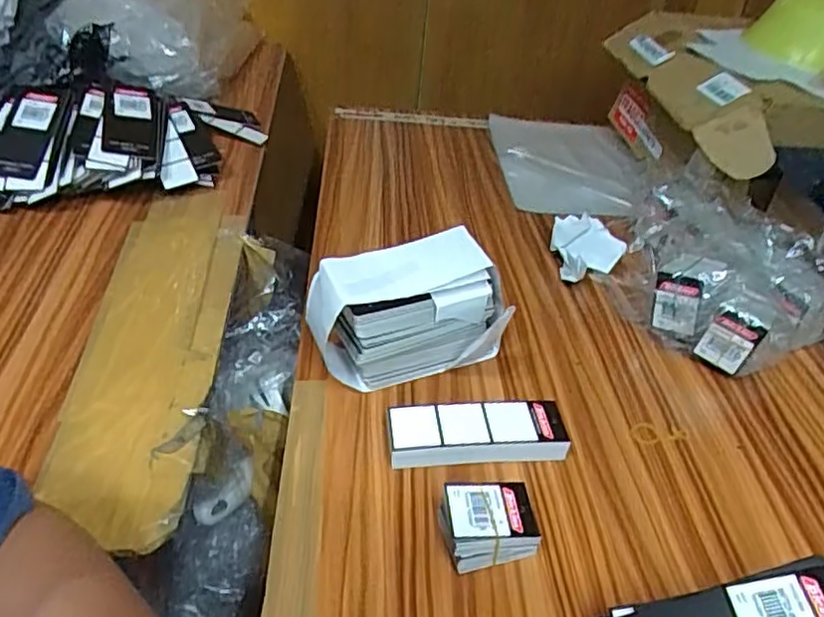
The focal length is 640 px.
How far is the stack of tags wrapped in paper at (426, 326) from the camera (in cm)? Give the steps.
Edges: (307, 327), (499, 279)
True span ≈ 14.7 cm
Span in the image = sqrt((499 - 307)^2 + (327 - 279)^2) = 198 px
Depth = focal length * true span / span in the image = 640 * 14.7 / 198 = 47.5 cm
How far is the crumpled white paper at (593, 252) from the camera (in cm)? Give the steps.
Edges: (550, 247), (627, 247)
True span ≈ 7.3 cm
Span in the image = 627 - 550 = 77 px
Depth = focal length * true span / span in the image = 640 * 7.3 / 77 = 60.7 cm
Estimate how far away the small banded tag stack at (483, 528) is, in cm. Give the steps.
Edges: (440, 527), (538, 527)
True span ≈ 5.9 cm
Span in the image = 538 - 440 = 98 px
Depth = focal length * true span / span in the image = 640 * 5.9 / 98 = 38.5 cm
